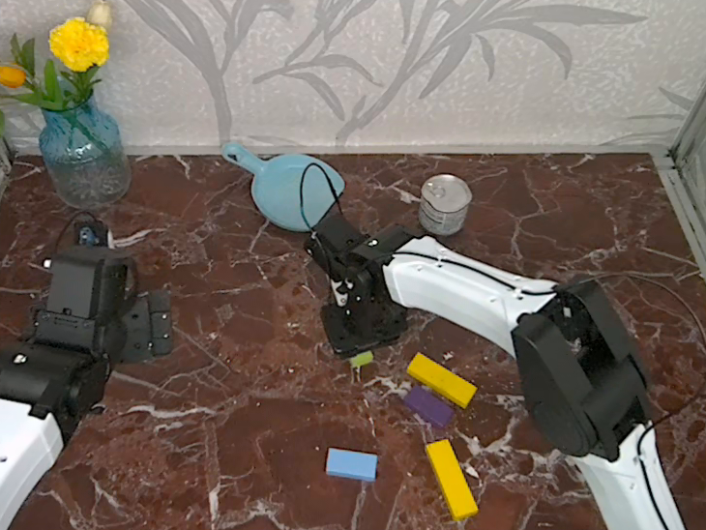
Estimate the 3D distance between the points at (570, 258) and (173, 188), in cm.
64.5
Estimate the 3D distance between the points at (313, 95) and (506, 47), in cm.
31.7
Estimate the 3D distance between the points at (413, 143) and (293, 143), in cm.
21.3
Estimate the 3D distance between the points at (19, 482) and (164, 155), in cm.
79.2
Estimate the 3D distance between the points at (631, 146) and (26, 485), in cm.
113.3
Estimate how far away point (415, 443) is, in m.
0.909
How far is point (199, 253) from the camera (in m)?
1.097
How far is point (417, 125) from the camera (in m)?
1.242
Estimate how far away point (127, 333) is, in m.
0.712
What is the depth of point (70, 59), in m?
0.916
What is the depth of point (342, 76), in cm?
116.3
